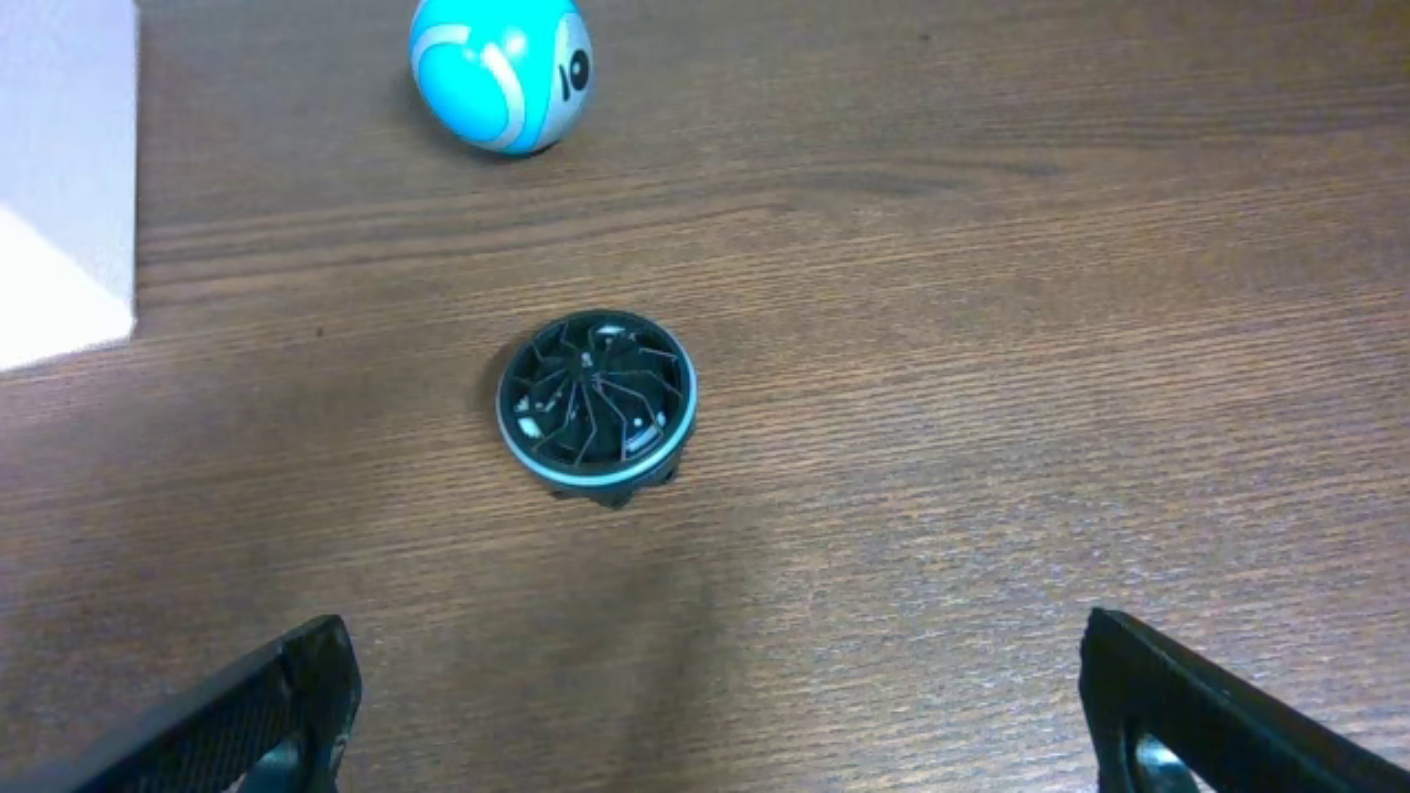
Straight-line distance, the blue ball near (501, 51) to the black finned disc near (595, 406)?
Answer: 0.119 m
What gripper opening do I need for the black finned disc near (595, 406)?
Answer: 0.051 m
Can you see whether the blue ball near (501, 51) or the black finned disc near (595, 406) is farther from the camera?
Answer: The blue ball
